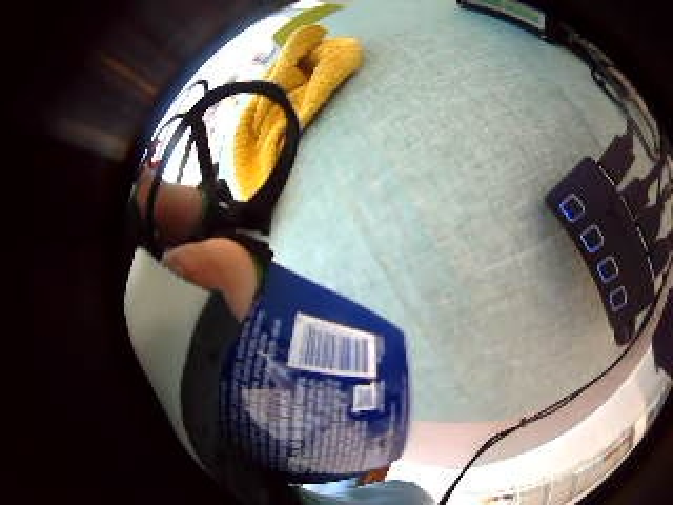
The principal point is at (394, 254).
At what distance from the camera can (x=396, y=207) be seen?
112 millimetres

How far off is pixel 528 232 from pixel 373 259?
0.11 metres

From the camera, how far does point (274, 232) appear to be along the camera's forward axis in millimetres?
175

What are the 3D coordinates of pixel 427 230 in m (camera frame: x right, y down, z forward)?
(0.021, -0.015, 0.108)

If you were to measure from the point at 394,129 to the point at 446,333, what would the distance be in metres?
0.15

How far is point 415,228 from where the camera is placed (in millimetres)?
111

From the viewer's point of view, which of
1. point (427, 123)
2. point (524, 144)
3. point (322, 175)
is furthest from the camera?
point (322, 175)

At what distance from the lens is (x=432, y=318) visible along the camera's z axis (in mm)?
119

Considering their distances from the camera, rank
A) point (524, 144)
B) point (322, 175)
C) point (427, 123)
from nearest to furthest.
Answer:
point (524, 144)
point (427, 123)
point (322, 175)

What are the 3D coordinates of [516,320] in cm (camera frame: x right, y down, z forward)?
(8.5, 4.6, 9.5)

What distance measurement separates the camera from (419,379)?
5.40 inches

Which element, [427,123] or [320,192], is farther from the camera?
[320,192]

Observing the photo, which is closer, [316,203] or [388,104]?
[388,104]

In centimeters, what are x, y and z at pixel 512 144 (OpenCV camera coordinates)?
(7.0, -6.6, 7.2)

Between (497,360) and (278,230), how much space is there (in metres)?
0.25

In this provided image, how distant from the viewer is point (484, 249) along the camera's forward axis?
96 mm

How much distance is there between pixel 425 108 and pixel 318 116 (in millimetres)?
102

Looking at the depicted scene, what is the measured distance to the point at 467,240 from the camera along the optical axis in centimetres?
10.0

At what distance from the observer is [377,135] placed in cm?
10.4

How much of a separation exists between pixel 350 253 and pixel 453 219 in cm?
8.2

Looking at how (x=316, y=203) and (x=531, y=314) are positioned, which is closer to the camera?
(x=531, y=314)

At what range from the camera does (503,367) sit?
103 mm

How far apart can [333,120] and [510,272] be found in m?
0.18
